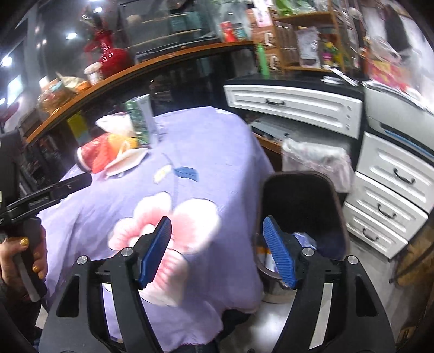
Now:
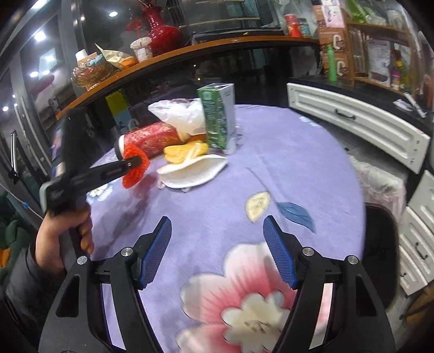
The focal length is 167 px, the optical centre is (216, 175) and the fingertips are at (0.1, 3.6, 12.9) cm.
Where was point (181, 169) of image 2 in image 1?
[117, 162]
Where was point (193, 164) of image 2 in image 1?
[124, 157]
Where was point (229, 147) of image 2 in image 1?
[153, 141]
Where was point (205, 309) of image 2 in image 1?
[119, 240]
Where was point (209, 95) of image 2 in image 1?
[131, 105]
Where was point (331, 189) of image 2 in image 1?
[221, 153]
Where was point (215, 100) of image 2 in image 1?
[135, 108]
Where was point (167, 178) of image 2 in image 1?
[110, 171]
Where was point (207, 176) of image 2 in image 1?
[134, 164]
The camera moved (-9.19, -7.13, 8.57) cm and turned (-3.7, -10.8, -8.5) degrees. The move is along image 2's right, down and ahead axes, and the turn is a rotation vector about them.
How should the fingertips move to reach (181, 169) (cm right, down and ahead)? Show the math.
Same point in image 1: (117, 162)
Lens distortion: too large to triangulate
Depth ~ 24.9 cm
Right of the camera ~ -5.4 cm
Down from the camera ~ -0.9 cm
Offset = (right, down, depth) - fingertips = (-5.4, -0.9, 24.9) - (0.1, 3.6, 12.9) = (-5.5, -4.5, 12.0) cm
Between the fingers? no
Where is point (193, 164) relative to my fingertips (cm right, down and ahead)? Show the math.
Same point in image 1: (124, 157)
Lens distortion: too large to triangulate
Depth ~ 25.1 cm
Right of the camera ~ -3.6 cm
Down from the camera ~ -1.7 cm
Offset = (right, down, depth) - fingertips = (-3.6, -1.7, 25.1) - (0.1, 3.6, 12.9) = (-3.7, -5.3, 12.2) cm
Between the fingers? no
